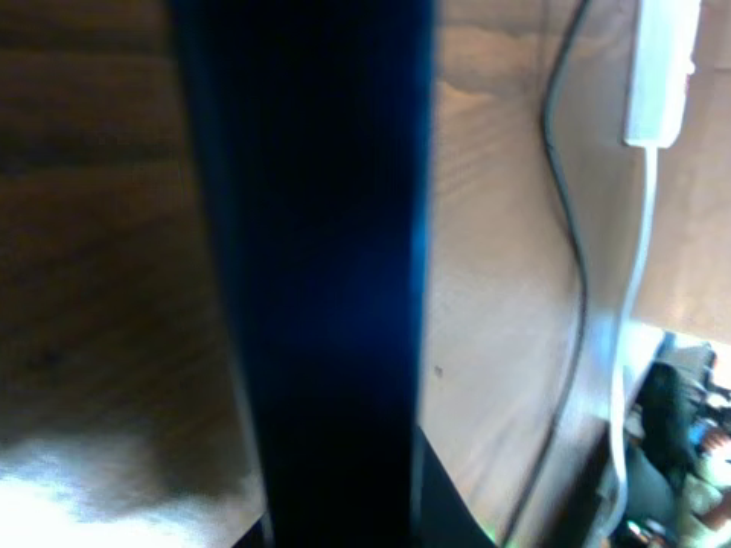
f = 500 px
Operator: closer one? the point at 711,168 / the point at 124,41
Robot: Pretty sure it's the point at 124,41.
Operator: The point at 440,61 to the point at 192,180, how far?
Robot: The distance is about 9.5 centimeters.
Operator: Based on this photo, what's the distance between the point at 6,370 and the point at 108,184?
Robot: The distance is about 3.4 centimeters.
